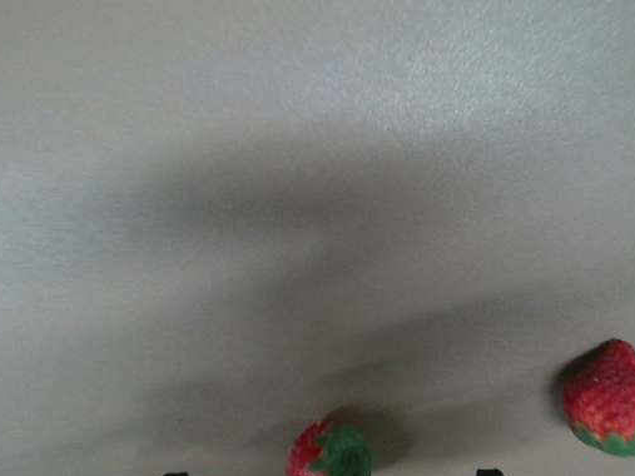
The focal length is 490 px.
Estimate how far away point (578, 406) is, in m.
0.17
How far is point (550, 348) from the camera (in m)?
0.18
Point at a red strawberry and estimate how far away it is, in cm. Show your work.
Location: (609, 397)
Edge pixels: (591, 360), (634, 453)
Apparent size = √((634 − 591)² + (453 − 360)²) = 102 px
Actual size ≈ 3.3 cm
Distance = focal length × actual size / apparent size = 490 × 3.3 / 102 = 15.9 cm
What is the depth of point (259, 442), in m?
0.20
